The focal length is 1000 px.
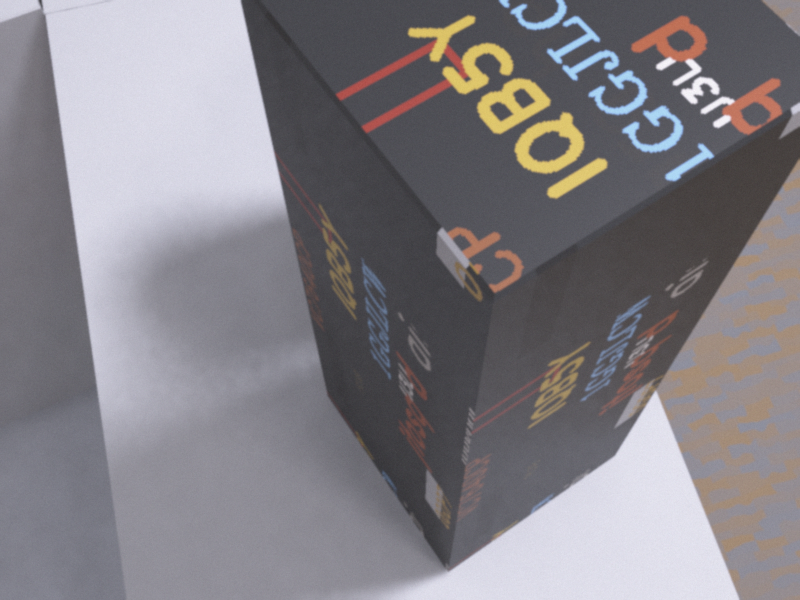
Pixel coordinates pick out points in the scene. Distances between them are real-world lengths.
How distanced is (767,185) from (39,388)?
606 millimetres

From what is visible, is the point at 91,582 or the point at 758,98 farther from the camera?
the point at 91,582

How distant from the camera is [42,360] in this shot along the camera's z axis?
657 mm

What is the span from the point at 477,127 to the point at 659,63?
0.031 metres

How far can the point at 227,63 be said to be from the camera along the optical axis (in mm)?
403

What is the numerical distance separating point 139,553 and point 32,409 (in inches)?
16.84

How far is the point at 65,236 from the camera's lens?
55.6 cm

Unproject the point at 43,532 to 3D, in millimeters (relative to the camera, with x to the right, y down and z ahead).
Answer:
(-242, 158, 678)

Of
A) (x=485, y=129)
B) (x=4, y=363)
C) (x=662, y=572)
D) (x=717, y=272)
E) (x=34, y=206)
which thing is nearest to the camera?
(x=485, y=129)

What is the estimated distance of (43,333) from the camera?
630 mm

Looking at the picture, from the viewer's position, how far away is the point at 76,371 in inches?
27.14

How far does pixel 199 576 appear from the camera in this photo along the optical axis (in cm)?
31.5

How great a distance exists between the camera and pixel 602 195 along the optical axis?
143mm

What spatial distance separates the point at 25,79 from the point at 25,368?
10.45 inches

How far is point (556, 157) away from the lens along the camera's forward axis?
5.76 inches

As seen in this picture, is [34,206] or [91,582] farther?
[91,582]

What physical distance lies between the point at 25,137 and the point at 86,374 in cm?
26.0

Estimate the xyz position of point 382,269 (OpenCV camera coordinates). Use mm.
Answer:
(-3, -6, 181)

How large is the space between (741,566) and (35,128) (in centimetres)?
107.3

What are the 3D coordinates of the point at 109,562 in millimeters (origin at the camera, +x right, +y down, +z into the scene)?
(-195, 176, 668)

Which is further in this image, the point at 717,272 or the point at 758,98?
the point at 717,272

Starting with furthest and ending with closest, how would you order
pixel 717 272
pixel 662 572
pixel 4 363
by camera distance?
1. pixel 4 363
2. pixel 662 572
3. pixel 717 272

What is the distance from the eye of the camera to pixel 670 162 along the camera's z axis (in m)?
0.146
